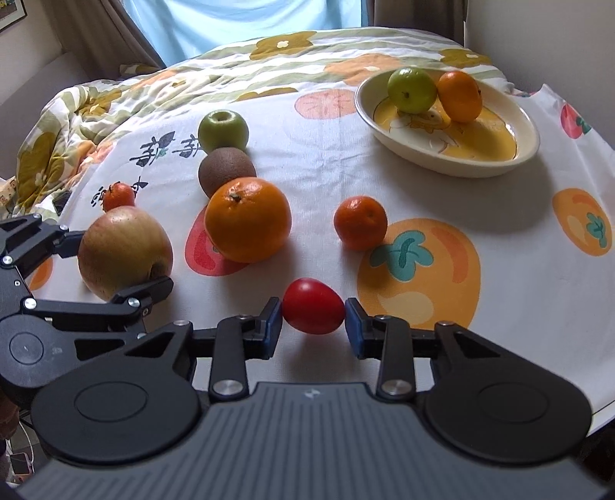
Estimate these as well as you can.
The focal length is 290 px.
Looking at this photo, what's the depth of pixel <501, 338>, in centimetres? No need to be exact. Answer in JSON.
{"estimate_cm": 15}
Which is the more faraway one, pixel <427, 12> or pixel <398, 201>? Answer in JSON.
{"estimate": "pixel <427, 12>"}
Can you tell me which is farther away, pixel <485, 199> or pixel <115, 314>? Answer in JSON.
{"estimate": "pixel <485, 199>"}
Quick one: pixel <489, 222> or pixel <416, 23>, which is farther out from the camera? Answer in JSON.
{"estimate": "pixel <416, 23>"}
